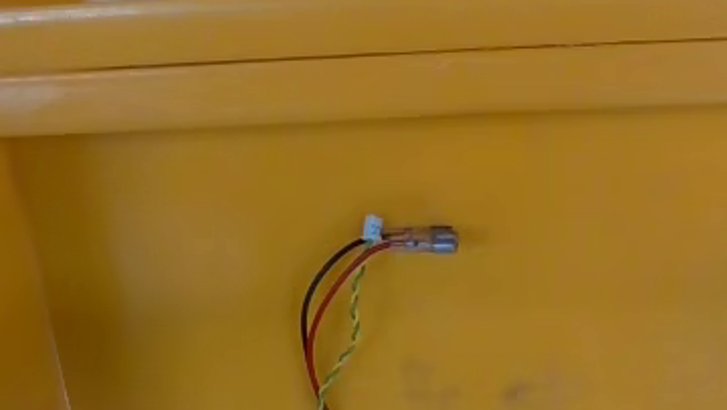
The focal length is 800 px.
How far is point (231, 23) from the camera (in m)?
0.183
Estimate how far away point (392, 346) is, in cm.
27.9
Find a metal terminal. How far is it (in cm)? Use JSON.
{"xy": [435, 239], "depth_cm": 26.3}
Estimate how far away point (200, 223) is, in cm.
26.6
